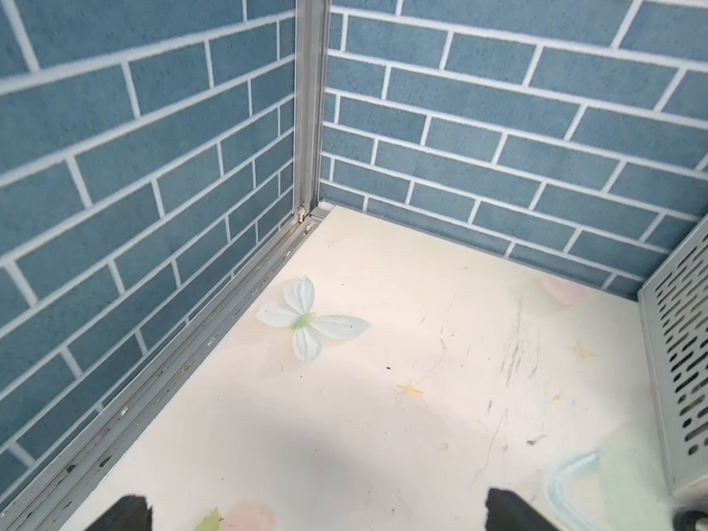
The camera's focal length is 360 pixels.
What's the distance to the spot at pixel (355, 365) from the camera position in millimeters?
346

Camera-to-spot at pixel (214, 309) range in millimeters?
418

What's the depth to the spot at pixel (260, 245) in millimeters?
514

